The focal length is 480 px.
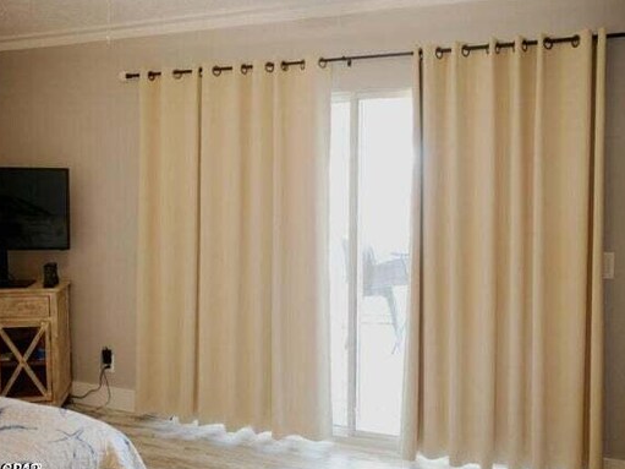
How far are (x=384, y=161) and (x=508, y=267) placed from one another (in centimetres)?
93

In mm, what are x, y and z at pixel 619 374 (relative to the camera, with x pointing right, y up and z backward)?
(1510, -686, -2293)

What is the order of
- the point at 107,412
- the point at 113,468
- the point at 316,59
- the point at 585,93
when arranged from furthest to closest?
1. the point at 107,412
2. the point at 316,59
3. the point at 585,93
4. the point at 113,468

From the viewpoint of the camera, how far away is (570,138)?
7.32ft

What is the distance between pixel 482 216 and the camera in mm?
2374

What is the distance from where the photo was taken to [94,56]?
3322 millimetres

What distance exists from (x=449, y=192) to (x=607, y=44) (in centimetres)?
102

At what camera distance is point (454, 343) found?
7.93 feet

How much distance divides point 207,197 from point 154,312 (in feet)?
2.68

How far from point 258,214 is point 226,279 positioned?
0.44 meters

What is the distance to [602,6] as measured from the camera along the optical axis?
7.38ft

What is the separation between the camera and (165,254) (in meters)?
3.00

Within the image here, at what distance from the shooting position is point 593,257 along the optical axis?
219cm

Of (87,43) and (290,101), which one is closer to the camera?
(290,101)

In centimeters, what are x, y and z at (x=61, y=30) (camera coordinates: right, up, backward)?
(-165, 135, -329)

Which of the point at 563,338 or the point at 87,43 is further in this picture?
the point at 87,43

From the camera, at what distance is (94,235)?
11.0 ft

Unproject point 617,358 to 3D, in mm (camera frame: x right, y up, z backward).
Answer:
(1499, -608, -2296)

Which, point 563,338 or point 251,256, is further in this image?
point 251,256

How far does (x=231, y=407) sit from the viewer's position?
288 cm

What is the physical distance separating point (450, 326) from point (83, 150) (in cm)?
264

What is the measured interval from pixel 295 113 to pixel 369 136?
456 millimetres

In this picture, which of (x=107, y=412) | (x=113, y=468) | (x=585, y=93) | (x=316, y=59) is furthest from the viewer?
(x=107, y=412)
